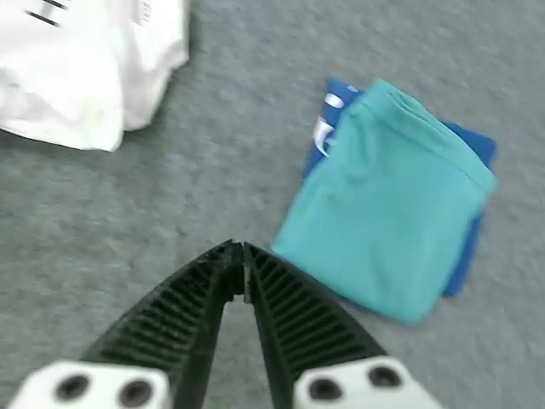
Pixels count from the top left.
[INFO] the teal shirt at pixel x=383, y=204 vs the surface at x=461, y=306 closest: The teal shirt at pixel x=383, y=204
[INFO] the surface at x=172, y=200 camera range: 30 cm
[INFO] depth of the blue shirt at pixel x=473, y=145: 36 cm
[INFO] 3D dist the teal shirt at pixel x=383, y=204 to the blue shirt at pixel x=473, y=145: 12 cm
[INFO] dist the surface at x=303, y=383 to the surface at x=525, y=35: 51 cm
